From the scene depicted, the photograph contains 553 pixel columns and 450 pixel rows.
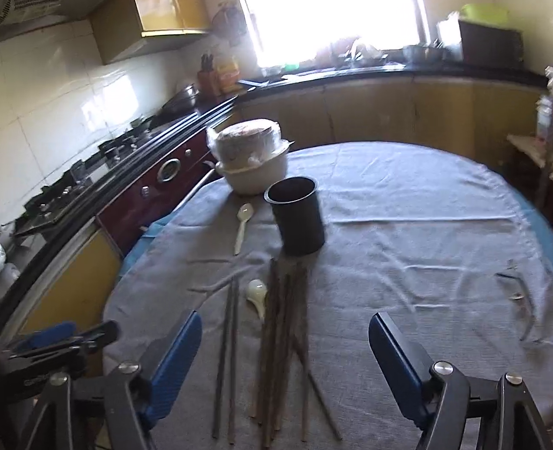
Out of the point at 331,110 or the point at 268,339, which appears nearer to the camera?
the point at 268,339

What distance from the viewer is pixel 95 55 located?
36.81 inches

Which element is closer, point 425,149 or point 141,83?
point 425,149

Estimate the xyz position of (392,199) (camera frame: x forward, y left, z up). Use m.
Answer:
(0.484, -0.224, 0.051)

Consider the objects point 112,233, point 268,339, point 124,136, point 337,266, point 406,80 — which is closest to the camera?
point 268,339

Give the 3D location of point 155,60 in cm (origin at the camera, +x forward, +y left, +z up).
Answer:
(136.8, 78.8, 107.8)

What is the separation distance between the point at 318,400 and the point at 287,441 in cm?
5.7

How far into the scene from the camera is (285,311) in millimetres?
344

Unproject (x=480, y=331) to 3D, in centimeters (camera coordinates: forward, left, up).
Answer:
(23.0, -24.2, -12.3)

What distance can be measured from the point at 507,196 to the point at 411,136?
2.760ft

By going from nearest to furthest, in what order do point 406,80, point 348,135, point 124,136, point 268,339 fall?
point 268,339 → point 124,136 → point 406,80 → point 348,135

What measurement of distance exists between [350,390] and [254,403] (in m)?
0.106

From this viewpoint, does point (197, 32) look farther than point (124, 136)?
Yes

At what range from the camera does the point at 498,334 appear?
215 millimetres

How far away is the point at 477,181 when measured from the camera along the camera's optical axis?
0.460m

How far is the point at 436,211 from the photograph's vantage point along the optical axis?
423 mm

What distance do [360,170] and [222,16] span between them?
5.278 feet

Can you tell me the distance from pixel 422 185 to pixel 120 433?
591 millimetres

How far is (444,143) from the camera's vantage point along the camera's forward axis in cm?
109.0

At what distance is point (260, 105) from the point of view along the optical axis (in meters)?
1.230

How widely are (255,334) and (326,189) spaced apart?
0.361 meters

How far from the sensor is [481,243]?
33.2cm

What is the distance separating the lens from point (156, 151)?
71.2cm
